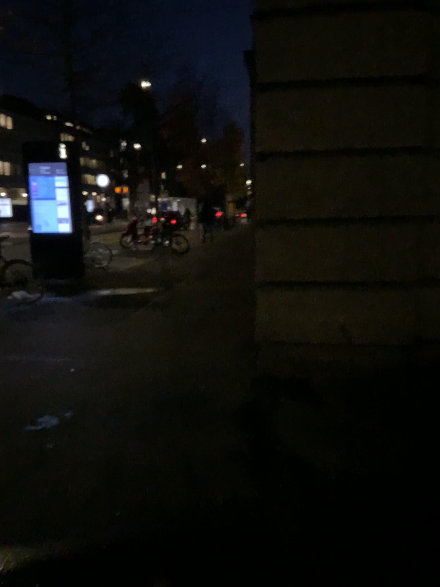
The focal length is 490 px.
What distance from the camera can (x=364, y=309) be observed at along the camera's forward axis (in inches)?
155

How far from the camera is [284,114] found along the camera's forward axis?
375cm

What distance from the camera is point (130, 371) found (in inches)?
167

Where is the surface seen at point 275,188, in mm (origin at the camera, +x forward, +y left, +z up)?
(3836, -437, 772)

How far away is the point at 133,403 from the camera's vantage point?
139 inches

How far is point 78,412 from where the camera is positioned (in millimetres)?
3367

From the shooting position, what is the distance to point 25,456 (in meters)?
2.76

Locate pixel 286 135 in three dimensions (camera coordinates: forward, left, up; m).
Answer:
(3.79, -0.52, 1.17)

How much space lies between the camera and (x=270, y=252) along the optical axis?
12.8 ft

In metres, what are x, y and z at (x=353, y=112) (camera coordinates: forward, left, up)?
(3.67, -1.00, 1.30)

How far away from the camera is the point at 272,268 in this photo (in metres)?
3.94

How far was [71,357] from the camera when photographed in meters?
4.60

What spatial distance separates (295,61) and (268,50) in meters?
0.22

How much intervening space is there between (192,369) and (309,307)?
117 cm
